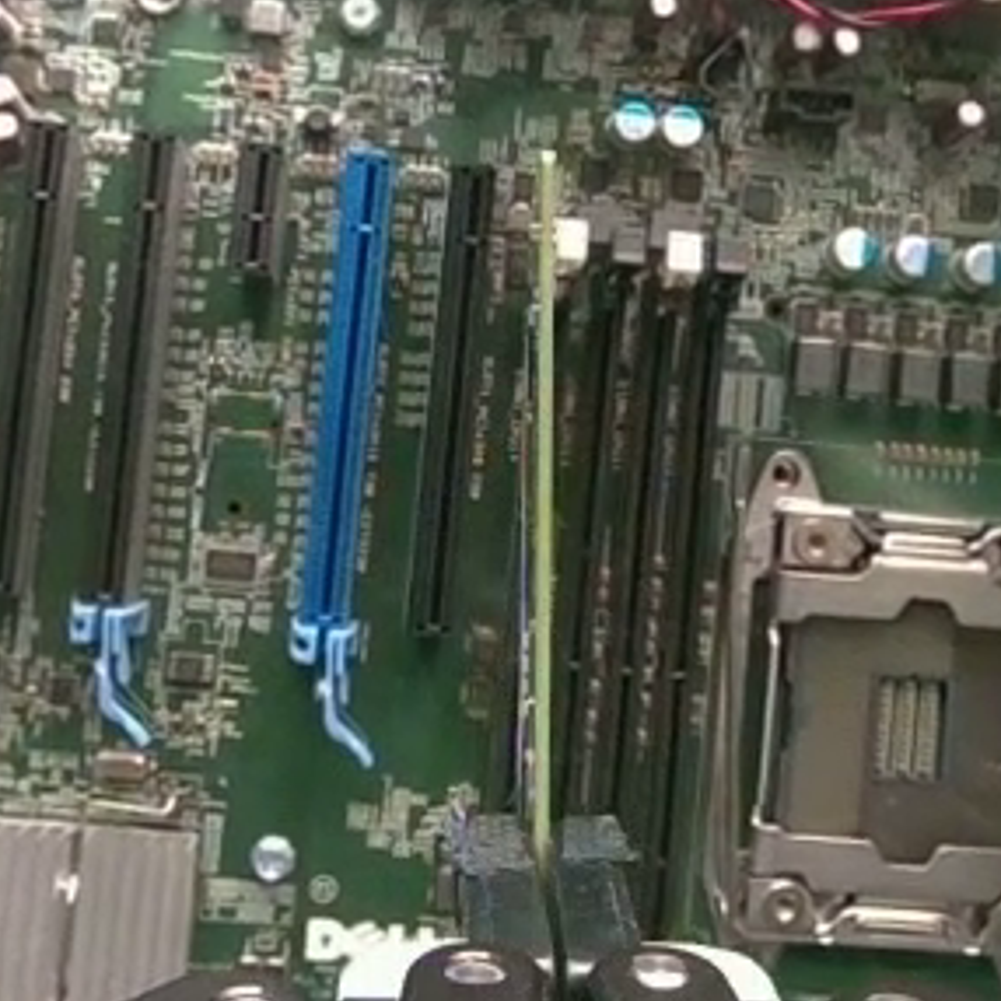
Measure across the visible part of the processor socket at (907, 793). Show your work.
Real size ≈ 8.4 cm
Edges: (892, 947), (935, 515)
Size in pixels = √((935 - 892)² + (947 - 515)²) = 434 px
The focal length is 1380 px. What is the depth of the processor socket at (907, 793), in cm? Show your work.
Depth = focal length · real size / size in pixels = 1380 · 8.4 / 434 = 26.7 cm
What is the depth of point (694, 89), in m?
0.278
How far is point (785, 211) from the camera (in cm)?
27.8
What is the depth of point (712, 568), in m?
0.271
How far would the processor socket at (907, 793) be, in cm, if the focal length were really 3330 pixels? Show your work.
Depth = focal length · real size / size in pixels = 3330 · 8.4 / 434 = 64.5 cm
